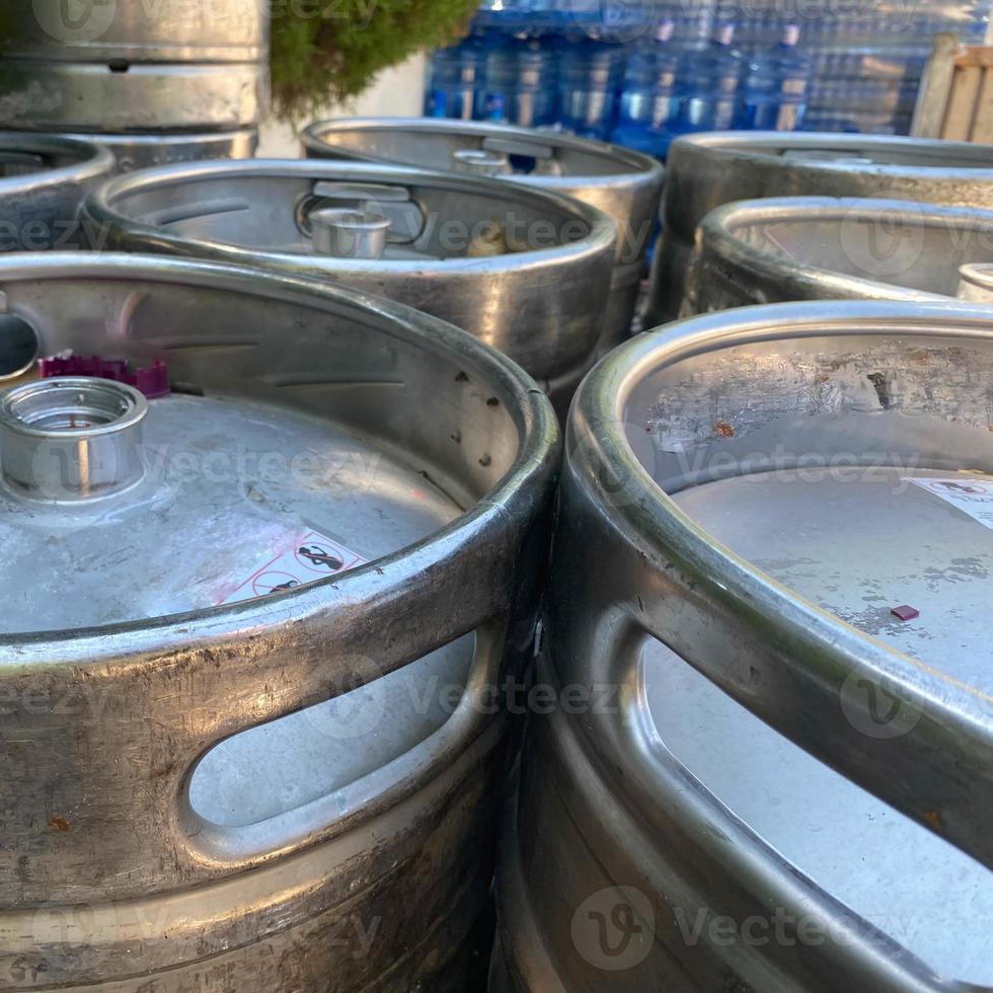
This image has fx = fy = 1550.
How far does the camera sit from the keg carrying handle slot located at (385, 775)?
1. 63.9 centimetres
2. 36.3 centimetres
1.
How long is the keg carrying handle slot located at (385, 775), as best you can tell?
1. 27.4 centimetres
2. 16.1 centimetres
2.
